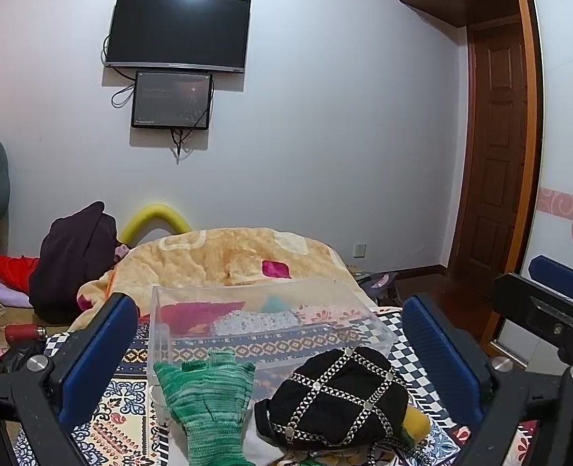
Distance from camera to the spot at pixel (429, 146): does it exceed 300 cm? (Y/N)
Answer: N
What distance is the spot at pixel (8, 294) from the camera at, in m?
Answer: 0.747 m
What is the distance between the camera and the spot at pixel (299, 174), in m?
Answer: 1.816 m
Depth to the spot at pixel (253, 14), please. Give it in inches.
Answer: 57.3 in
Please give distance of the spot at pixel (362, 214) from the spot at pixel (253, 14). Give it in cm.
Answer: 140.3 cm
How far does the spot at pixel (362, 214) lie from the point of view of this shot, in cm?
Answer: 204.6 cm
